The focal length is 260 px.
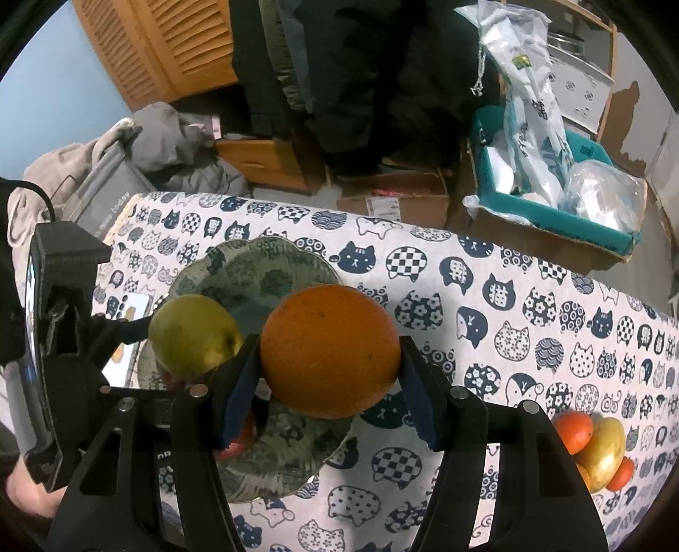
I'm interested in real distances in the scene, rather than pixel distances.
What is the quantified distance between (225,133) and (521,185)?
2.941 feet

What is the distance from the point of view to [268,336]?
0.107 metres

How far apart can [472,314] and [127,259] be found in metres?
0.513

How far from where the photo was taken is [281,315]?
0.358ft

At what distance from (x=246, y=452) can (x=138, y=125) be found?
81.9 centimetres

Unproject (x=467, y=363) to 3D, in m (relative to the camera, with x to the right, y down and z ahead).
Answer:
(0.118, 0.075, 0.191)

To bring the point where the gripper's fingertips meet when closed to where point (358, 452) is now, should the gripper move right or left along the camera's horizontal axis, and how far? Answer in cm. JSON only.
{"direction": "right", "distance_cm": 2.3}

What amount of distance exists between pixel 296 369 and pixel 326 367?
1.2cm

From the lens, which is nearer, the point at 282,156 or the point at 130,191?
the point at 130,191

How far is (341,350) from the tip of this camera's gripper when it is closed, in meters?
0.035

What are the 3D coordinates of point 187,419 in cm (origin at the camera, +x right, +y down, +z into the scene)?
(-4.1, 4.3, 6.0)

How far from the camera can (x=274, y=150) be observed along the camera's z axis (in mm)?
697

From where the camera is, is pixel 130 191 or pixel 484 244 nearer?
pixel 484 244

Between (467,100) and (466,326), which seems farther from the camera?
(467,100)

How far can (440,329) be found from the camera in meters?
0.200

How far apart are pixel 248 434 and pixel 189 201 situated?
349 mm

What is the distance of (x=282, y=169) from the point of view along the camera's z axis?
759 mm

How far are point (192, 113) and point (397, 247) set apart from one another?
90.0 centimetres

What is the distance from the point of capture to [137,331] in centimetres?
16.8

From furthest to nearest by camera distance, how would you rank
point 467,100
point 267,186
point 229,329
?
point 267,186
point 467,100
point 229,329

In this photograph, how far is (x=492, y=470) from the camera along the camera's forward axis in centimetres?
14.8

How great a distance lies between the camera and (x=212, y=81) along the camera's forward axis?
1.708 ft

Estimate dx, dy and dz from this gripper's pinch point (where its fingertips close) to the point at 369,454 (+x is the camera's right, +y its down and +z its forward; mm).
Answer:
(31, 104, 39)

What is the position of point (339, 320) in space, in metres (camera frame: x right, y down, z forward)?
(0.004, 0.018, 0.101)

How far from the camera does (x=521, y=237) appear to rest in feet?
1.090

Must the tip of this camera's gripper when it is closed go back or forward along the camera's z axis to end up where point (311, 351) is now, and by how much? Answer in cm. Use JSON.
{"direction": "back", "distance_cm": 3.3}

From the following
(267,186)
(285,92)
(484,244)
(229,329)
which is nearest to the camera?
(229,329)
